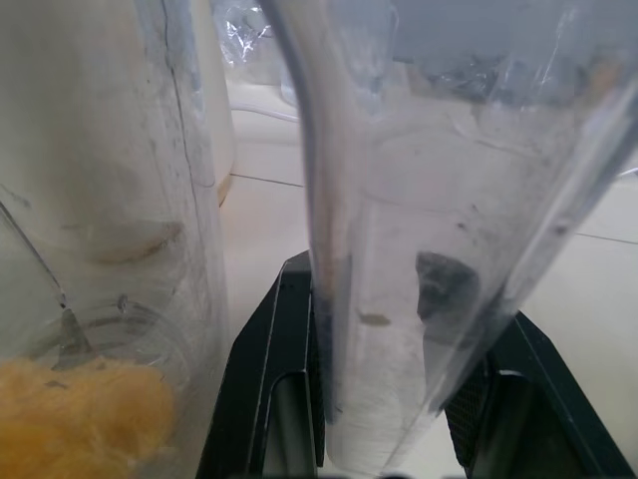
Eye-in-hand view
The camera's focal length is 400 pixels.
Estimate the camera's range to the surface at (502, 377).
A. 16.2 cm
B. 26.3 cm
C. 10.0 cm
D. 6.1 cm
D
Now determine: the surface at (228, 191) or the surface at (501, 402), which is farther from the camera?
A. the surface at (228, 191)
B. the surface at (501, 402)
A
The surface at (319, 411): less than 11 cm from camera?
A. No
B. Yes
B
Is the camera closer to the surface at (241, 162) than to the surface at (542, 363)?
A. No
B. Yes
A
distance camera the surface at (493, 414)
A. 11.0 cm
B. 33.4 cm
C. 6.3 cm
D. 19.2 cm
C
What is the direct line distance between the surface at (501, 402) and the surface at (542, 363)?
0.9 cm
